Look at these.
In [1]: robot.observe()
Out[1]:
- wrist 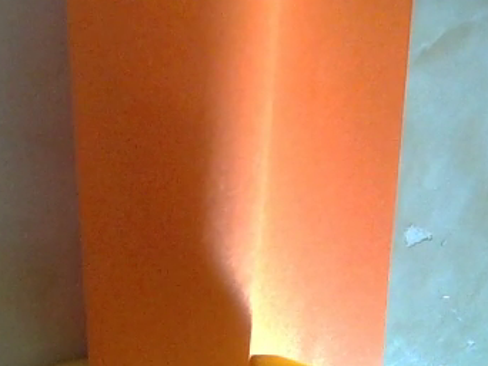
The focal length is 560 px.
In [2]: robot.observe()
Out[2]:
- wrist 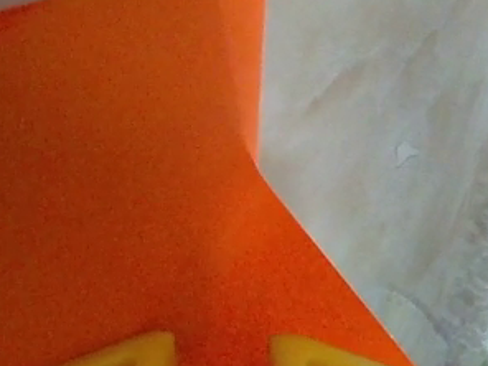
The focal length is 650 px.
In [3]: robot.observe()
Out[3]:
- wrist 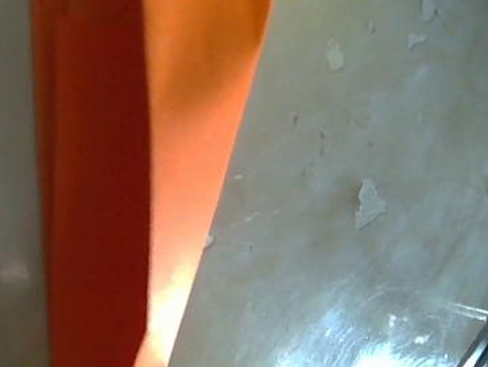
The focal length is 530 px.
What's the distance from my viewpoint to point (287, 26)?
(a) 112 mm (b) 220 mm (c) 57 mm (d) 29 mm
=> a
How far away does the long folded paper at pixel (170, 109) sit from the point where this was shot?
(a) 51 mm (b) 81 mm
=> b
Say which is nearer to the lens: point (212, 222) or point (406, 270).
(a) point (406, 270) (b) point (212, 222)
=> b
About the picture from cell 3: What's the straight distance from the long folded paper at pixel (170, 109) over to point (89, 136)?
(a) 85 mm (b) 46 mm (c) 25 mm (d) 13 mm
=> d
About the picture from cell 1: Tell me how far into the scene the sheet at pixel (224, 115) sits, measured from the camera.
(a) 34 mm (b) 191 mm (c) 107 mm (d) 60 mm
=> d
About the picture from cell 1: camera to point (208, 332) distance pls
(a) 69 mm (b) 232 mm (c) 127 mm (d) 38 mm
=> a
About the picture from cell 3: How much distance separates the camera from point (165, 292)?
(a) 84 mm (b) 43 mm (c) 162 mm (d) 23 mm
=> a
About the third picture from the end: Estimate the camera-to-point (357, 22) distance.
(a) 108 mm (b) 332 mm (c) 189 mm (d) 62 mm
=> a
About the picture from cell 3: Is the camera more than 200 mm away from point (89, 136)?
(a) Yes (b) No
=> b
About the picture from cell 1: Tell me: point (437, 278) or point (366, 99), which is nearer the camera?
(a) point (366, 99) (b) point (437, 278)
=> a
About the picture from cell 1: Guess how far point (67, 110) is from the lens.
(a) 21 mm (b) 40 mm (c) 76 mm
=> c
